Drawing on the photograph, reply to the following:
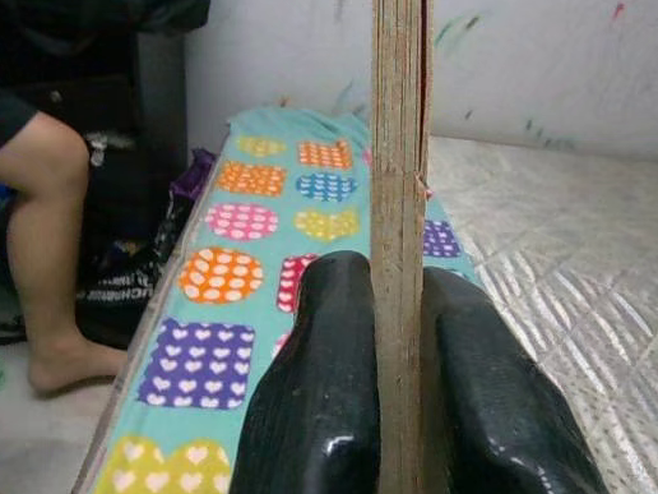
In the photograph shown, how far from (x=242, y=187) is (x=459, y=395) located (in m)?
0.987

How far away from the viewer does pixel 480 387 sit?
62 mm

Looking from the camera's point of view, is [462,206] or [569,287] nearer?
[569,287]

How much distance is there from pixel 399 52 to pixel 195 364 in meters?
0.584

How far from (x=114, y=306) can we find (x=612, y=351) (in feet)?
3.139

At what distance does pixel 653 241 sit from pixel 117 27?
1.152 metres

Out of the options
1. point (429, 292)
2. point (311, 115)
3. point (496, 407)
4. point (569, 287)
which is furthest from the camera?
point (311, 115)

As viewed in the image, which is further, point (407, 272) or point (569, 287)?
point (569, 287)

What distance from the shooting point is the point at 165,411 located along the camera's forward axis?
55.5 cm

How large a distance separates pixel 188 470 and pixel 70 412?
679 millimetres

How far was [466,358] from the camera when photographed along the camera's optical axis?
67mm

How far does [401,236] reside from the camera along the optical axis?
0.086 metres

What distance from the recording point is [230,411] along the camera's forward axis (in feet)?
1.856

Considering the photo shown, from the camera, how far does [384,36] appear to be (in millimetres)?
89

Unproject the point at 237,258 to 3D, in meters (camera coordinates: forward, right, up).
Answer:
(0.819, -0.141, -0.018)

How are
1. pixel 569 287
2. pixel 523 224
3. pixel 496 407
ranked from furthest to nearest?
pixel 523 224 → pixel 569 287 → pixel 496 407

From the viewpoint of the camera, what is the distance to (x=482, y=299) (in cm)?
8.0

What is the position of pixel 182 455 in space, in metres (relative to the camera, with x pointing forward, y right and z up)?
(0.514, -0.143, -0.205)

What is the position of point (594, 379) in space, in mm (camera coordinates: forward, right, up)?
(662, 351, -175)

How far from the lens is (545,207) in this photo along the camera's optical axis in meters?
1.139

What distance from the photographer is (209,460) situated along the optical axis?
1.677 feet

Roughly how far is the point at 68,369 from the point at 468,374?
111.3 cm

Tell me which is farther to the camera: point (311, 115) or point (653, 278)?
point (311, 115)
